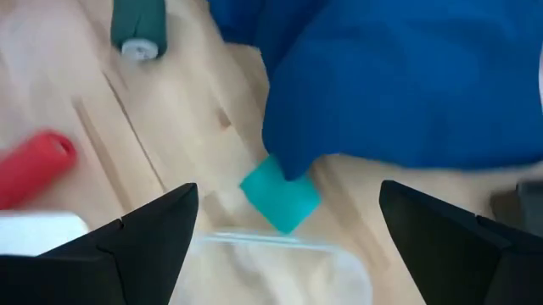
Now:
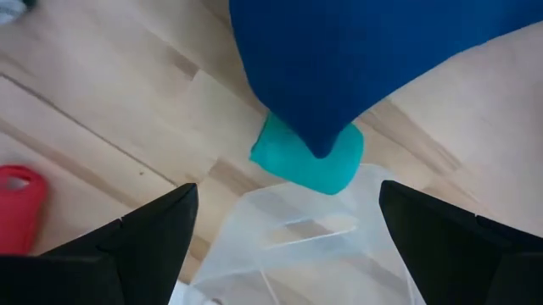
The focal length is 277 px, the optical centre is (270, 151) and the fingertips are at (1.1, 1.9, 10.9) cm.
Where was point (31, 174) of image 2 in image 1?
[70, 147]
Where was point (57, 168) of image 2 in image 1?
[91, 150]
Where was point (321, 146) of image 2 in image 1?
[293, 172]
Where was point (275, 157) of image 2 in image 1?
[257, 184]
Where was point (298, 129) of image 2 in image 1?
[280, 157]
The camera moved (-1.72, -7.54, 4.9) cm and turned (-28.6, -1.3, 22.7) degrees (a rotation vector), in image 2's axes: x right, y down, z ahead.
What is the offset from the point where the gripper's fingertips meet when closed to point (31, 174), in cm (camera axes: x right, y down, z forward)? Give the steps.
Same point in image 1: (70, 147)
Lens distortion: small
Corrected for the turn = (70, 147) rotated by (28.6, 1.3, -22.7) degrees = (54, 88)
Shift in y = 88 - 174 = -86 px
Pixels from centre = 88 - 151 = -63 px
Depth = (focal length * move down - pixels from centre * move ahead) / shift = (277 * (-7.54) - (-63) * 4.9) / (-86) = (-2088.58 - (-308.7)) / (-86) = -1779.88 / (-86) = 20.7 cm
Right of the camera: about -18.1 cm
Down from the camera: about 1.8 cm
From the fingertips = (right, down, depth) - fingertips = (-18.1, 1.8, 20.7) - (1.1, 1.9, 10.9) = (-19.2, -0.1, 9.8) cm
Is that point where the fingertips would close? no
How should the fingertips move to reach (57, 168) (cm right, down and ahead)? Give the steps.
Same point in image 1: (91, 150)
Lens distortion: small
Corrected for the turn = (91, 150) rotated by (28.6, 1.3, -22.7) degrees = (74, 82)
Shift in y = 82 - 168 = -86 px
Pixels from centre = 82 - 151 = -69 px
Depth = (focal length * move down - pixels from centre * move ahead) / shift = (277 * (-7.54) - (-69) * 4.9) / (-86) = (-2088.58 - (-338.1)) / (-86) = -1750.48 / (-86) = 20.4 cm
Right of the camera: about -16.0 cm
Down from the camera: about 1.3 cm
From the fingertips = (right, down, depth) - fingertips = (-16.0, 1.3, 20.4) - (1.1, 1.9, 10.9) = (-17.1, -0.6, 9.5) cm
Is that point where the fingertips would close? no
